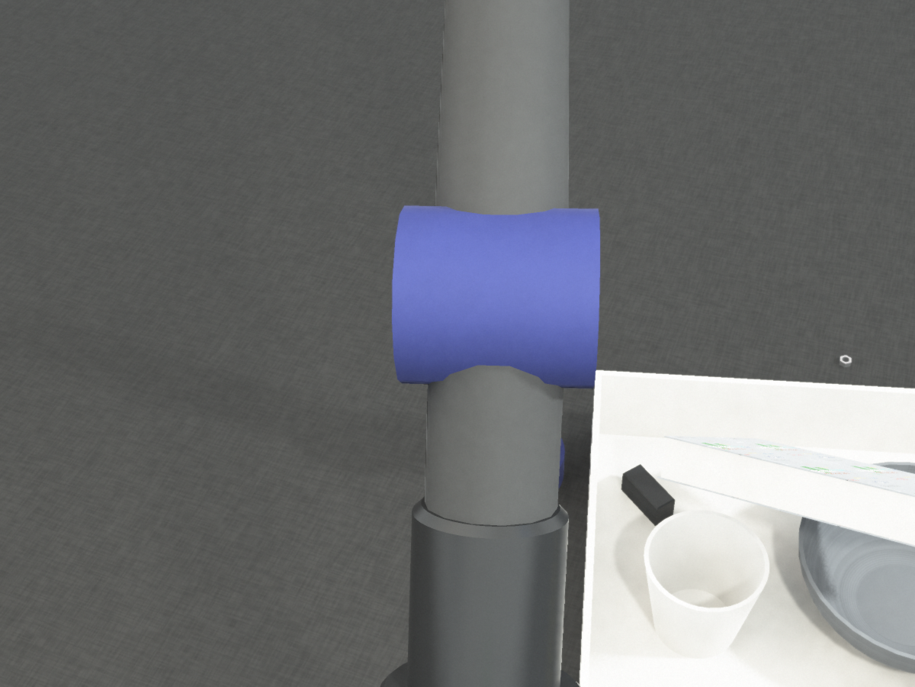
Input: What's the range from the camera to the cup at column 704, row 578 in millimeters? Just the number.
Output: 925
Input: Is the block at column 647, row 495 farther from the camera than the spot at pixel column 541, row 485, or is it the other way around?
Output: block at column 647, row 495
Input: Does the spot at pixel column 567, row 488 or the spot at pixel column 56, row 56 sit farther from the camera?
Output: spot at pixel column 56, row 56
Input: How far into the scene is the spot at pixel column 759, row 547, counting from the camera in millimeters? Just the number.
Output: 868
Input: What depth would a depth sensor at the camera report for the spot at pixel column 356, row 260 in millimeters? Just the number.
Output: 1229
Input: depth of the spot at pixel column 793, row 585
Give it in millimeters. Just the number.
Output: 937
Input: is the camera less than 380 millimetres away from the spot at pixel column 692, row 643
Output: No.
